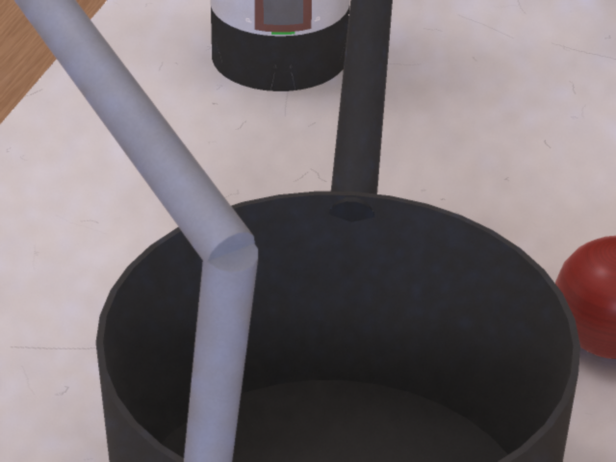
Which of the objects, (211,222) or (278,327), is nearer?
(211,222)

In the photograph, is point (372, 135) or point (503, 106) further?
point (503, 106)

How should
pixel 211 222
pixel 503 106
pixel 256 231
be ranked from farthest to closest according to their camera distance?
pixel 503 106 → pixel 256 231 → pixel 211 222

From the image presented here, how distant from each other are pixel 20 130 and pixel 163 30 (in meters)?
0.144

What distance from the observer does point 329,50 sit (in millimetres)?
1077

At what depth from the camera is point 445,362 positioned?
32.60 inches

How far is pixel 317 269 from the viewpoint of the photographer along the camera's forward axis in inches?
32.17

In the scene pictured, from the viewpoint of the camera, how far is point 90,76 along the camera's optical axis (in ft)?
1.302

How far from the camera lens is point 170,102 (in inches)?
42.01

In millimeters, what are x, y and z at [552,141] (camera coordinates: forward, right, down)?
(1037, 147, -54)

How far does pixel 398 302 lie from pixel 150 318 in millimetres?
124

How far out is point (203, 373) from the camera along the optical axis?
1.297 ft

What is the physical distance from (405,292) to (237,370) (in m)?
0.426

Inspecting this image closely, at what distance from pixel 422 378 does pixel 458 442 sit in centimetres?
3.8

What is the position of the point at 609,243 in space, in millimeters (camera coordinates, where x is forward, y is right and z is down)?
(862, 151, 6)

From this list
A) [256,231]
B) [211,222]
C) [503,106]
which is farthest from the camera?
[503,106]

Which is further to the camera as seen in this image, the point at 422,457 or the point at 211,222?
the point at 422,457

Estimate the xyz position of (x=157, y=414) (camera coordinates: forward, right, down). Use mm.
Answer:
(807, -70, 86)

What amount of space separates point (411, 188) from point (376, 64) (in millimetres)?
154

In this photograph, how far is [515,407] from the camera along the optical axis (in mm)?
798

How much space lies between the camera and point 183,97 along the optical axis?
1.072m

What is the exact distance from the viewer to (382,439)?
32.41 inches

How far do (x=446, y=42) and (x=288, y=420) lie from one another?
379 millimetres
